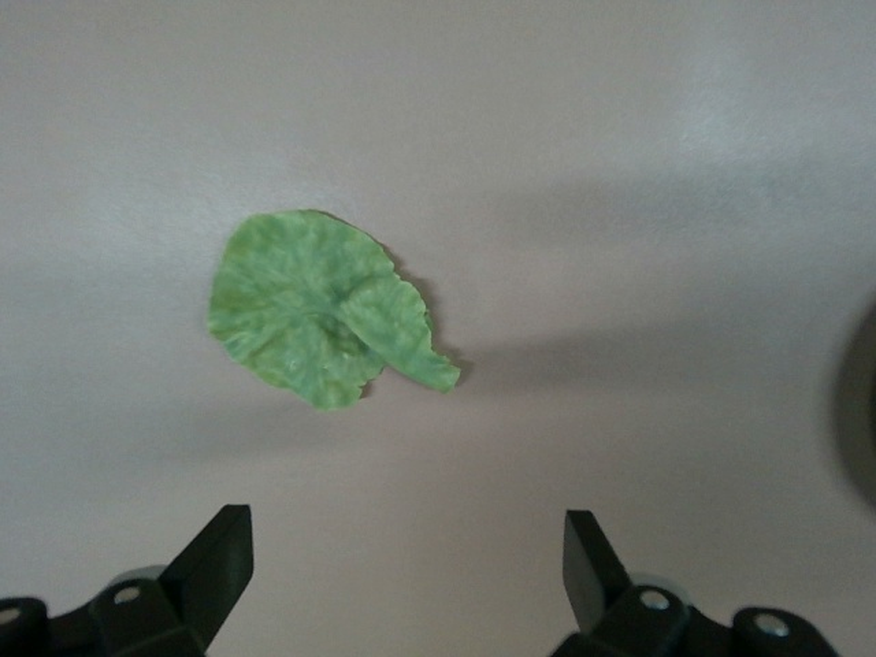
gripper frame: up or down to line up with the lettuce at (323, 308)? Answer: up
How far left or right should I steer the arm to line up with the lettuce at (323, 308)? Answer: left: 5.7cm
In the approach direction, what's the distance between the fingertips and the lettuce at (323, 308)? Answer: 14.2cm
